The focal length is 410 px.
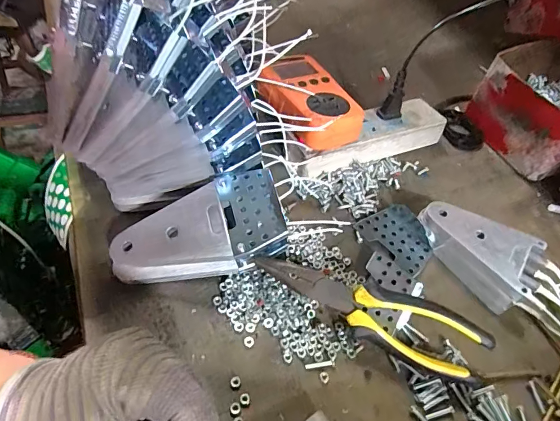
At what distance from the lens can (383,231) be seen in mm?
387

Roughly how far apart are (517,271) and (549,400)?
98 mm

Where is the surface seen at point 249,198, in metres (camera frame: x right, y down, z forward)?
(-0.024, -0.009, 0.323)

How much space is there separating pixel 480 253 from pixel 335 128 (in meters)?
0.169

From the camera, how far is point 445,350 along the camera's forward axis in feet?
1.060

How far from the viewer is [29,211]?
890 mm

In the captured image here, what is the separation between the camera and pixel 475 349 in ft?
1.075

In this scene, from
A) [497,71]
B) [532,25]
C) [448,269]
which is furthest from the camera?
[532,25]

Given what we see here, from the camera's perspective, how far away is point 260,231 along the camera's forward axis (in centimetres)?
31.0

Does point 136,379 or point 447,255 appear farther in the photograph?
point 447,255

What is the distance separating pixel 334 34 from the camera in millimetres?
617

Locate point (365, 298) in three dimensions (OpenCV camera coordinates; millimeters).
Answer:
(64, 66, 303)

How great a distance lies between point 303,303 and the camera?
0.330 m

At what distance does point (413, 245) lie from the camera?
14.94 inches

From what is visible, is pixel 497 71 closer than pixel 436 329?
No

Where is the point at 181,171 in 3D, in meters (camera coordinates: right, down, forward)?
(-0.083, -0.033, 0.342)

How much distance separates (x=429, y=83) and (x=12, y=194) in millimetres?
856

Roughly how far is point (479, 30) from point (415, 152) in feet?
1.232

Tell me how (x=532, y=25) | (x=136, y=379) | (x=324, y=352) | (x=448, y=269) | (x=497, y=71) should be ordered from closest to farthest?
(x=136, y=379) < (x=324, y=352) < (x=448, y=269) < (x=497, y=71) < (x=532, y=25)

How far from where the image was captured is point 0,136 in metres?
1.365

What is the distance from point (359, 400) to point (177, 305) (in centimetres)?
15.3

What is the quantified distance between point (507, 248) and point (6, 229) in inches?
35.85

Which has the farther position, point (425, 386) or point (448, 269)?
point (448, 269)
